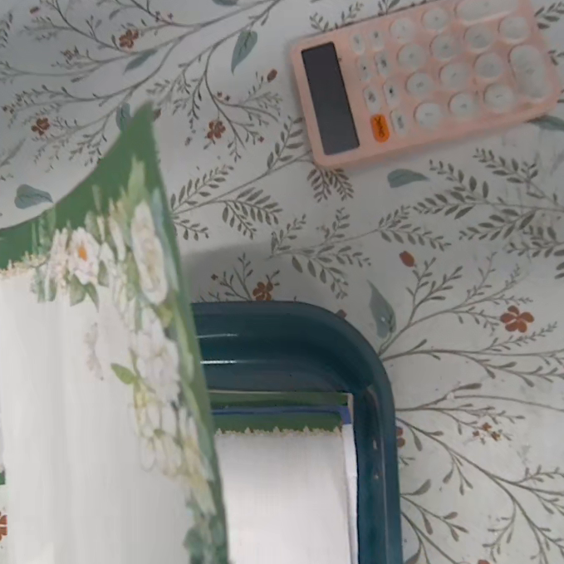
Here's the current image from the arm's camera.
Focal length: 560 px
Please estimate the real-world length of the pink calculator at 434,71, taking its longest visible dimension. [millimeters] It measures roughly 143 mm.
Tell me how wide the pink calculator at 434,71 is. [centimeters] Around 8.7 cm across.
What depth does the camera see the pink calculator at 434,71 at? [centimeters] Around 33.5 cm.
